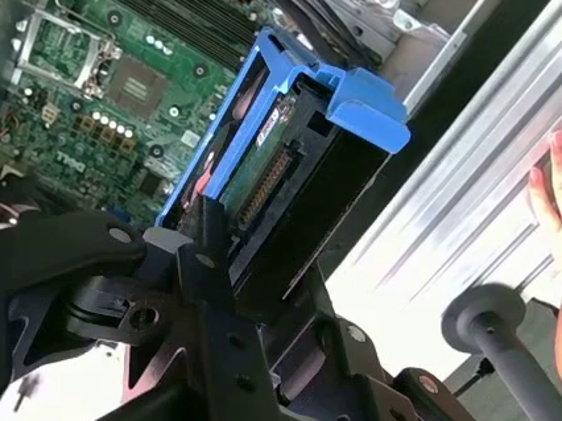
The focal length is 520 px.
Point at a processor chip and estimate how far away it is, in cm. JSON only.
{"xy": [136, 87], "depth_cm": 41.8}
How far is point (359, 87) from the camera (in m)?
0.122
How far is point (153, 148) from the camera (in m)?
0.444
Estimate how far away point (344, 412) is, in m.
0.101
